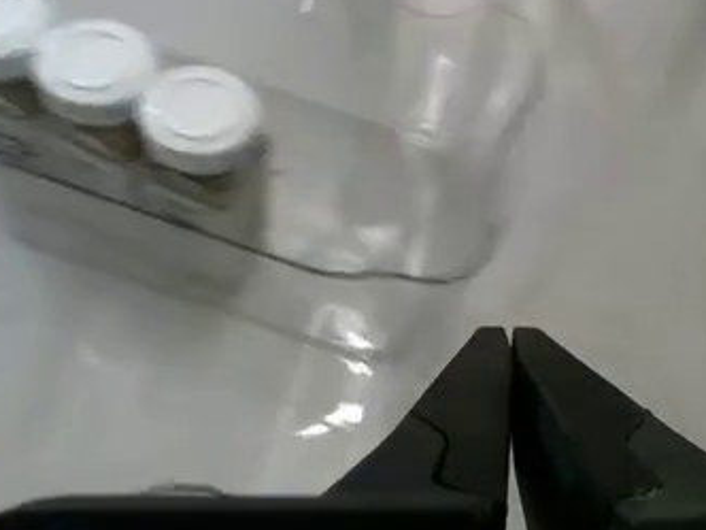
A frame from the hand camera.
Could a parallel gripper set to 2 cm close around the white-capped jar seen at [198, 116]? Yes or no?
No.

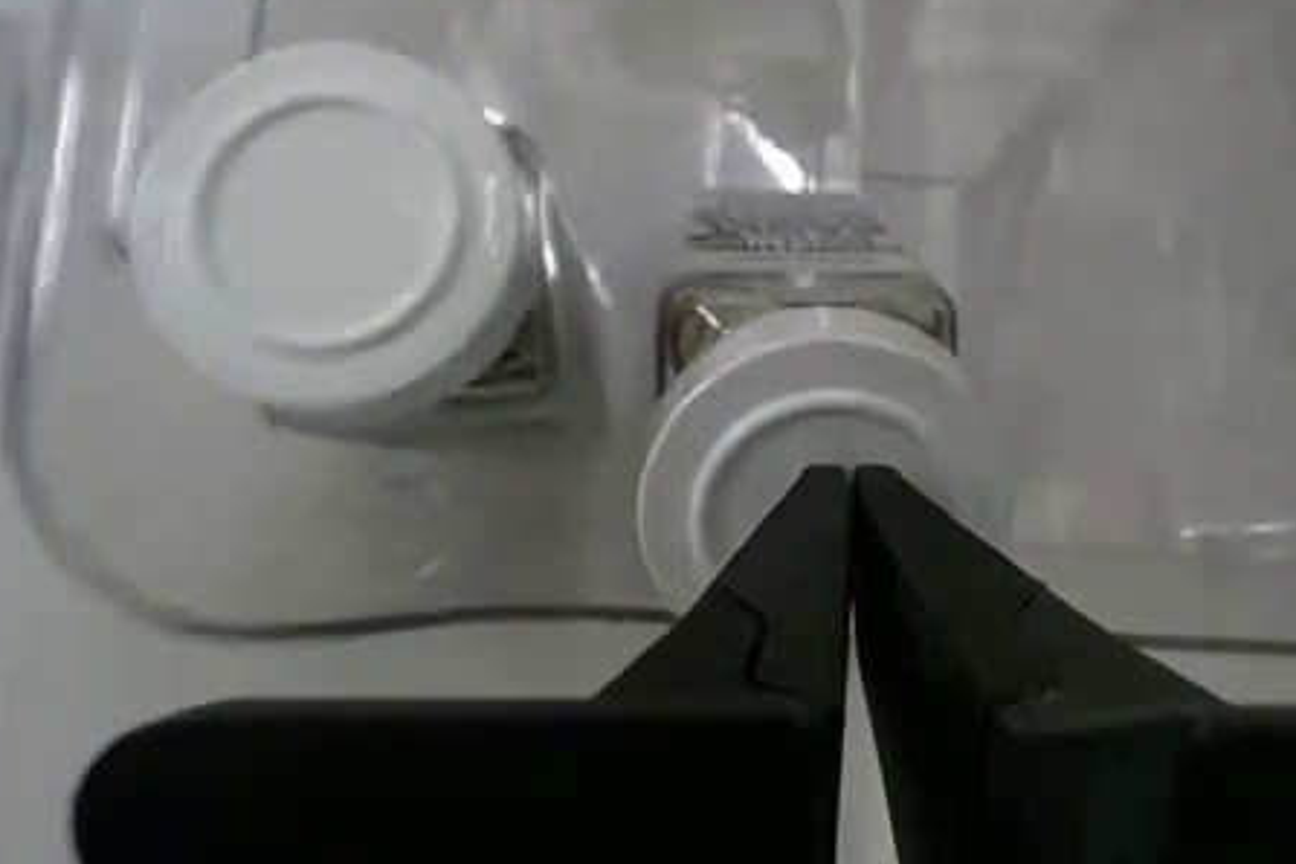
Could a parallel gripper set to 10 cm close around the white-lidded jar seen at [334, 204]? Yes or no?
Yes.

